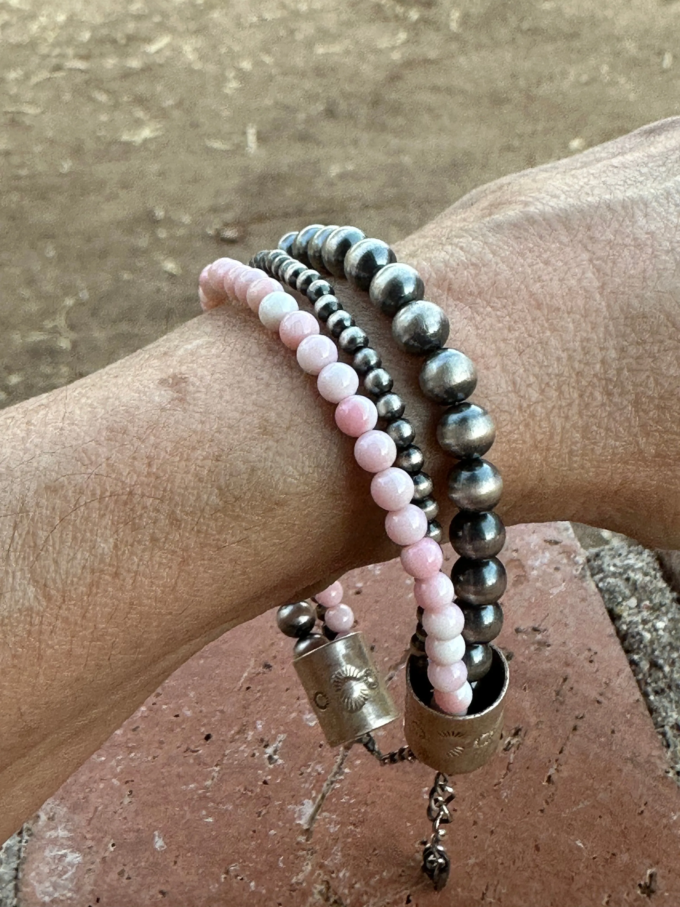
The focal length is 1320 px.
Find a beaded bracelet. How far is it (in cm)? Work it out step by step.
Position in the image: (398, 501)
Opposite edges: (334, 229), (443, 882)
Size in pixels = sqrt((443 - 334)**2 + (882 - 229)**2) = 662 px
True size ~ 12.0 cm
Depth = focal length * true size / size in pixels = 1320 * 12.0 / 662 = 23.9 cm
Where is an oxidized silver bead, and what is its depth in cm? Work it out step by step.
Position in the image: (420, 327)
Opposite edges: (392, 333), (448, 322)
Size in pixels = sqrt((448 - 392)**2 + (333 - 322)**2) = 57 px
True size ~ 1.0 cm
Depth = focal length * true size / size in pixels = 1320 * 1.0 / 57 = 23.2 cm
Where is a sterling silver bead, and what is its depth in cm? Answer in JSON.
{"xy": [395, 288], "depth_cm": 23.5}
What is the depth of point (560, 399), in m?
0.248
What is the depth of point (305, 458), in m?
0.235
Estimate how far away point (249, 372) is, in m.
0.241
